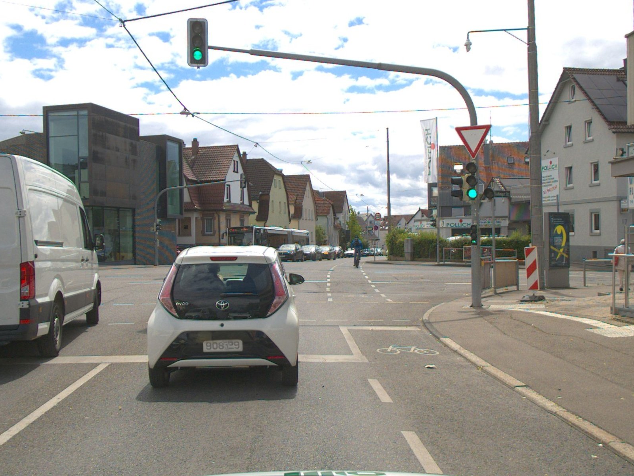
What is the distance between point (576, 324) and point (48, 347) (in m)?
8.26

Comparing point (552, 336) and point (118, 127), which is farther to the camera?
point (118, 127)

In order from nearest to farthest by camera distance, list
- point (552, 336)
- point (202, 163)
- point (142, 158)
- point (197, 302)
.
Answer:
point (197, 302)
point (552, 336)
point (142, 158)
point (202, 163)

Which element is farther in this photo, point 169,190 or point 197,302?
point 169,190

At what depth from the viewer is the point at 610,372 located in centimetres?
736

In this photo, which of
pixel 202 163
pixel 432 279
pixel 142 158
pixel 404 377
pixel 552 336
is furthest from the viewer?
pixel 202 163

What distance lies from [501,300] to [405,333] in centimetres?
626

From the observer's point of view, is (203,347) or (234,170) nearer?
(203,347)

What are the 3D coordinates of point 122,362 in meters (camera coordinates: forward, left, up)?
(8.18, 2.50, -1.53)

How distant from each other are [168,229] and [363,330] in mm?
41352

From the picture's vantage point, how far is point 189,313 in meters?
6.47

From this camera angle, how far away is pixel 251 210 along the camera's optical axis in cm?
6709

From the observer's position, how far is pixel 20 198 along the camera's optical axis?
733 cm

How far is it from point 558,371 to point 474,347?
6.06 ft

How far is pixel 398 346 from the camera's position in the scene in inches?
383

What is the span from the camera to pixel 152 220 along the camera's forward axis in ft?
159

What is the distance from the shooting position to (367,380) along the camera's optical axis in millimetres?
7144

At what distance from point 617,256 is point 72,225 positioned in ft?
30.2

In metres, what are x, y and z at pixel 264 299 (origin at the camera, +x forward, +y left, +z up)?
(6.45, 0.53, -0.59)

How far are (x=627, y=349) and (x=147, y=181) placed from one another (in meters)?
43.0

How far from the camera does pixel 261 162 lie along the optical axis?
7802 centimetres

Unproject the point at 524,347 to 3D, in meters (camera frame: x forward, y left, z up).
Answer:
(9.14, -2.94, -1.47)

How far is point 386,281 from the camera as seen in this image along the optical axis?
83.5ft
